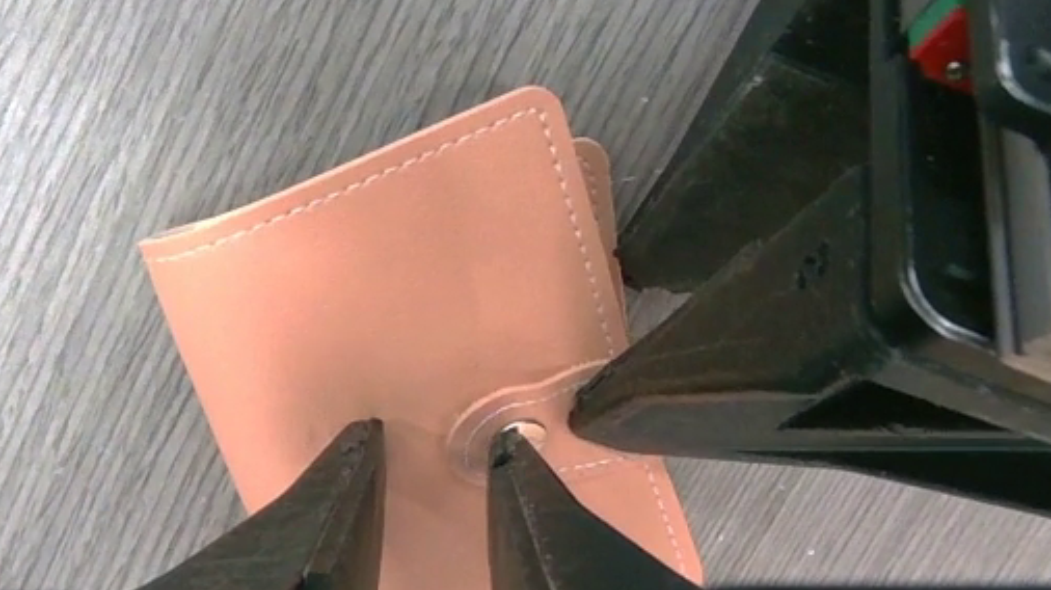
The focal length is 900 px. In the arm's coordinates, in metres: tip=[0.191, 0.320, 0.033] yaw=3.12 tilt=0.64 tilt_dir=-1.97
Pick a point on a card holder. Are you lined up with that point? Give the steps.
Card holder: at (410, 331)
Spot straight below the gripper: (430, 448)
Offset right in the image: about -0.003 m
Offset up in the image: about 0.021 m
Image right, in the arm's axes = (cos(yaw), sin(yaw)) = (cos(3.12), sin(3.12)) = (-1.000, 0.022)
Image up, in the arm's axes = (-sin(yaw), cos(yaw)) = (-0.022, -1.000)
Move = offset right * image right + offset up * image up = -0.003 * (-1.000, 0.022) + 0.021 * (-0.022, -1.000) = (0.003, -0.021) m
Target = tip + move = (0.191, 0.320) + (0.003, -0.021) = (0.194, 0.299) m
Distance to move = sqrt(0.003^2 + (-0.021)^2) = 0.021 m
Lined up (within 0.02 m)? 0.021 >= 0.02, so no
